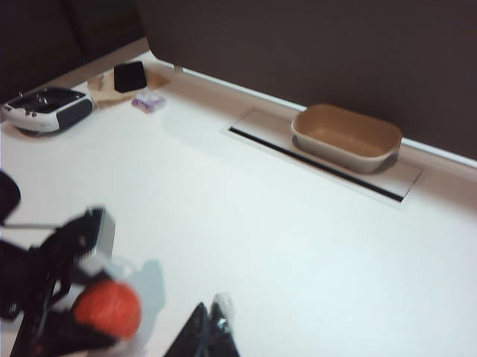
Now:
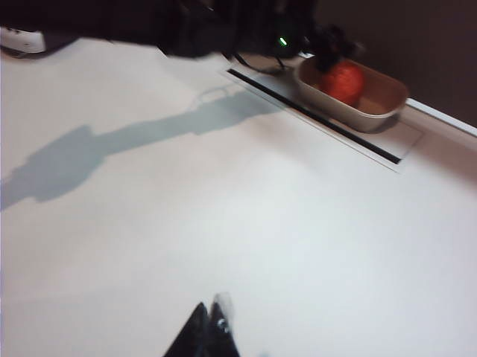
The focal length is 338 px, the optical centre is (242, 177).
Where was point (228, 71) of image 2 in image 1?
[229, 129]
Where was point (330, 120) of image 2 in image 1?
[330, 165]
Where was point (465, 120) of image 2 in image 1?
[461, 154]
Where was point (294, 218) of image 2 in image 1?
[305, 265]
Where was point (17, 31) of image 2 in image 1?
[34, 114]
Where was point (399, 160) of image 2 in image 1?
[401, 198]
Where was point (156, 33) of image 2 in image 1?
moved
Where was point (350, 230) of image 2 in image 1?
[362, 273]
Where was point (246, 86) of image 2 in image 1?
[246, 142]
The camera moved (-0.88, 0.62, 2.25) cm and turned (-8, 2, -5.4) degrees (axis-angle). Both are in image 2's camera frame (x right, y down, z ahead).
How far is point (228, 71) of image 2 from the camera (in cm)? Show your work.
In image 1: (229, 129)
Lens distortion: small
Corrected for the turn = (229, 129) rotated by (8, -2, 5.4) degrees = (224, 78)
Parallax in y = 78 − 71 = 7 px, too small to triangulate
Depth ≈ 68.5 cm
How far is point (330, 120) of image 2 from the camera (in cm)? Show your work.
In image 1: (330, 165)
Lens distortion: small
Corrected for the turn = (330, 165) rotated by (8, -2, 5.4) degrees = (322, 125)
Parallax in x = 322 − 330 = -8 px, too small to triangulate
Depth ≈ 58.5 cm
